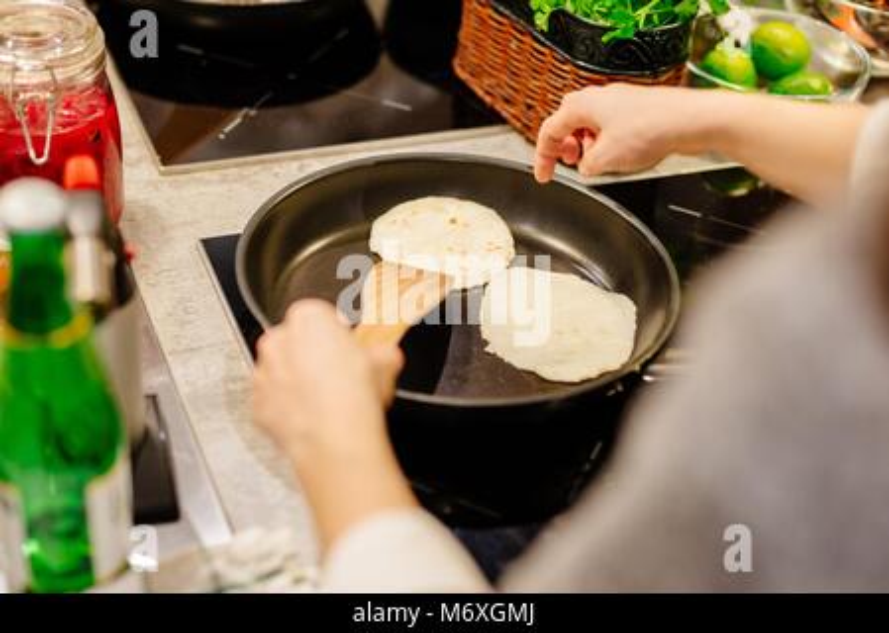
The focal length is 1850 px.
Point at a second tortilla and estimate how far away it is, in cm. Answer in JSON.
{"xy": [557, 325], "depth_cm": 132.9}
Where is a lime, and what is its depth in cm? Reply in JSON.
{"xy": [779, 50], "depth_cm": 160.2}
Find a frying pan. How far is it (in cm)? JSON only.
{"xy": [446, 364], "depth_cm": 127.8}
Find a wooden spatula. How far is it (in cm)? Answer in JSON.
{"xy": [396, 301], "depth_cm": 131.0}
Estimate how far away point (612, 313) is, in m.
1.338
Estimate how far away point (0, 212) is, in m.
0.976
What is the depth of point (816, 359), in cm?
88.6
